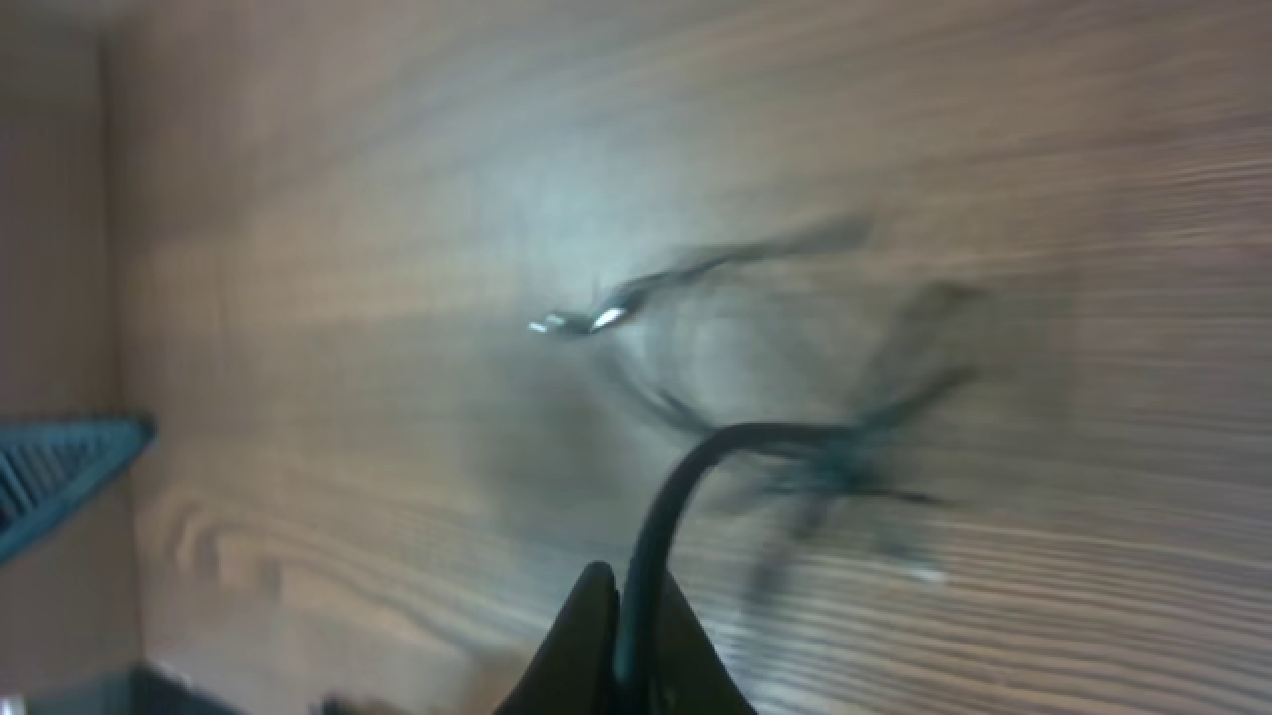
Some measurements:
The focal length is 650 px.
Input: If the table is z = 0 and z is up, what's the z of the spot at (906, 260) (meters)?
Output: 0.00 m
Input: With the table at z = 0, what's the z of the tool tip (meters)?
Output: 0.26 m
